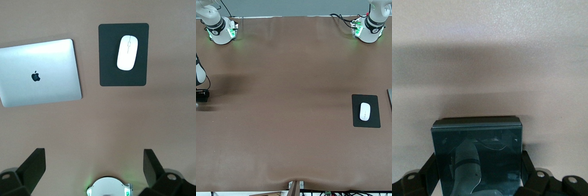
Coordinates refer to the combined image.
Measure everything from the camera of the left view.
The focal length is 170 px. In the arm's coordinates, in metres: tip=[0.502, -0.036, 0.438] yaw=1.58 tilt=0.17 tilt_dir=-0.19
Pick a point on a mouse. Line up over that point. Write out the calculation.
Mouse: pixel (127, 52)
Where the gripper would land: (105, 80)
Error right in the image ≈ 0.071 m
Error up in the image ≈ 0.096 m
Image right, in the arm's axes = (cos(yaw), sin(yaw)) = (cos(1.58), sin(1.58)) = (-0.009, 1.000)
Image up, in the arm's axes = (-sin(yaw), cos(yaw)) = (-1.000, -0.009)
Move = error right × image right + error up × image up = 0.071 × (-0.009, 1.000) + 0.096 × (-1.000, -0.009) = (-0.097, 0.070) m
Goal = tip + move = (0.502, -0.036) + (-0.097, 0.070) = (0.405, 0.034) m
Length of the move = √((-0.097)² + 0.070²) = 0.120 m
Lined up before moving (within 0.02 m)? 0.120 ≥ 0.02, so no
